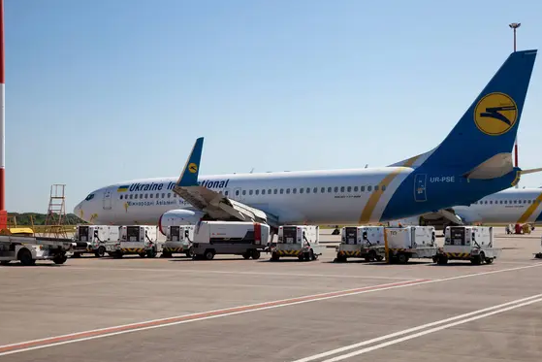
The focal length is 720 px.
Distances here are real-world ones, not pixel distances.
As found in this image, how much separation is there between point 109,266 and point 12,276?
5.77 metres

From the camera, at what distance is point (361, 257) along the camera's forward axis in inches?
1253

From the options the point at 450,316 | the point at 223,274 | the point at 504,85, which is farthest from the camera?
the point at 504,85

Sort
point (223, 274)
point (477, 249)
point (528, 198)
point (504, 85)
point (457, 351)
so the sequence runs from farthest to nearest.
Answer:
point (528, 198) > point (504, 85) > point (477, 249) > point (223, 274) > point (457, 351)

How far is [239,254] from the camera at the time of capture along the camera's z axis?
34765mm

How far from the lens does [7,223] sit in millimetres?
37003

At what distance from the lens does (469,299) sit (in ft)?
53.4

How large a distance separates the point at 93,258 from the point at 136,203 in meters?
14.3

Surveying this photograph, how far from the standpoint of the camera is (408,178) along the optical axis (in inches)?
1532

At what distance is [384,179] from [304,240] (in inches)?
361

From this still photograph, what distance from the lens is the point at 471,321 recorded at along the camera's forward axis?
12.7 metres

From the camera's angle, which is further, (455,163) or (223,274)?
(455,163)

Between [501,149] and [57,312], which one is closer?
[57,312]

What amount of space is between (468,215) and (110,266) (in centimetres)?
4440

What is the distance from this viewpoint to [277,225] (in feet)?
145

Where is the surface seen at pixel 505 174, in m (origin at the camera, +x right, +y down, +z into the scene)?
(11.72, -0.34, 36.10)

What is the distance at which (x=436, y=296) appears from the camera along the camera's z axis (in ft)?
55.4

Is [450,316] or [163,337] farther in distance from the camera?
[450,316]

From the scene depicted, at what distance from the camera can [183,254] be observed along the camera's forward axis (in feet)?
131

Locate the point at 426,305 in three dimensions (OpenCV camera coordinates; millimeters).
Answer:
(3260, 2608, 15205)

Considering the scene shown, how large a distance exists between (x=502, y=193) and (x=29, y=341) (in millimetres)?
58329

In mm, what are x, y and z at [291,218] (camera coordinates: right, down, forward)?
(1230, 2284, 43693)

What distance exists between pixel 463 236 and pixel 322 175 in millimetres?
14834
